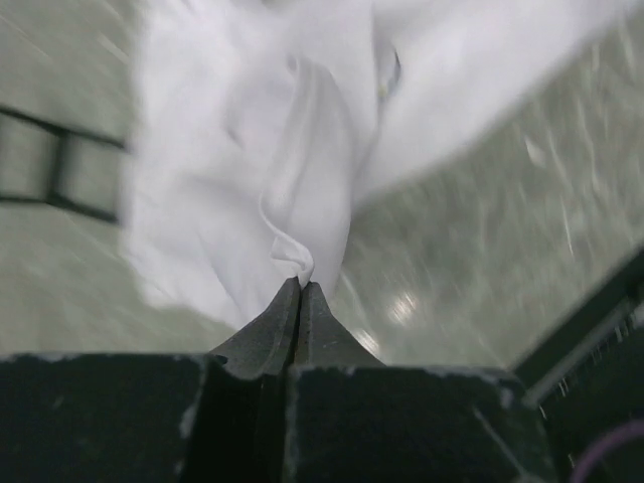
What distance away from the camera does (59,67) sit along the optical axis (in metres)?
0.333

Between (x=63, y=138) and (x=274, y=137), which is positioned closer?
(x=274, y=137)

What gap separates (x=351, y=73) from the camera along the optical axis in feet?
0.939

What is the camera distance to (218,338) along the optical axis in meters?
0.340

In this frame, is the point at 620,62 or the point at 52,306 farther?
the point at 52,306

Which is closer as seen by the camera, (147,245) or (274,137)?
(274,137)

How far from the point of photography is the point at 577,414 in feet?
1.074

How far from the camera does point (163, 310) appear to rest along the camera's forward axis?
0.341m

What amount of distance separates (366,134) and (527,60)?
0.147 metres

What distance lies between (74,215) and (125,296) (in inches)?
3.24

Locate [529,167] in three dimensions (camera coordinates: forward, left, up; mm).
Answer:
(316, -169, 62)

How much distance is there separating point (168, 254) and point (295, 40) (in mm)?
195

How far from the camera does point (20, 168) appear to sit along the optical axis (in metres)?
0.336

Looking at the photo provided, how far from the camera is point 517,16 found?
1.007 ft

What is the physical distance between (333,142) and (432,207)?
0.354 ft

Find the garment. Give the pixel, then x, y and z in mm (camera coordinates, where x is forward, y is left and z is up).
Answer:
[252,151], at (304, 53, 71)

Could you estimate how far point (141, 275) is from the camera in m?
0.339

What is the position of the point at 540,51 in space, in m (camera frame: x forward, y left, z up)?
(0.309, -0.175, 0.152)
